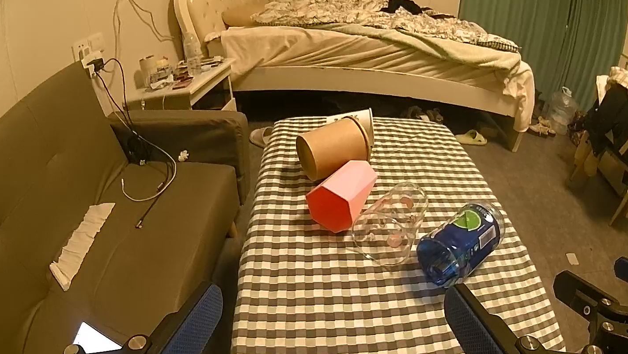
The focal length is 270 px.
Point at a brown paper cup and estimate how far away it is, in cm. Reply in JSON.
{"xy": [323, 149], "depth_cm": 37.4}
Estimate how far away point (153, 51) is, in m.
0.992
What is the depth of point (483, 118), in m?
1.735
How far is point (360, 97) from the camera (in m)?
1.620
